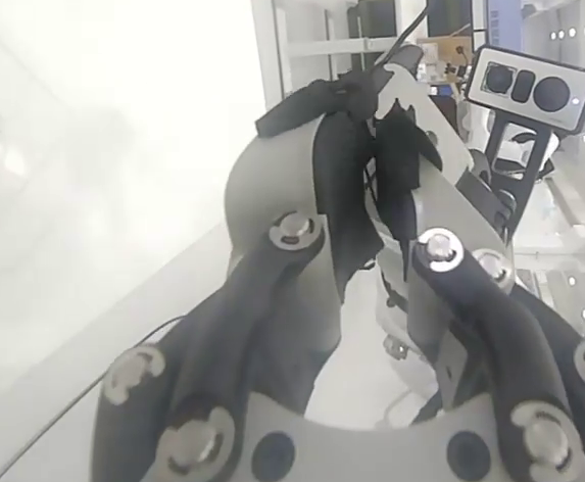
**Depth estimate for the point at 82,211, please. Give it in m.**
The point at 82,211 sits about 0.334 m away.

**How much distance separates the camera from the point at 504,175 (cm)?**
Around 24.5 cm.

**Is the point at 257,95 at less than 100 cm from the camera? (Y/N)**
Y.

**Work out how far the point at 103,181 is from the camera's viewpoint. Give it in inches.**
I'd say 13.6 in.

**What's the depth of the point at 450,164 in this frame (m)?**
The camera is 0.145 m from the point at 450,164.

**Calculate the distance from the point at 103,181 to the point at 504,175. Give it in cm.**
About 26.9 cm.

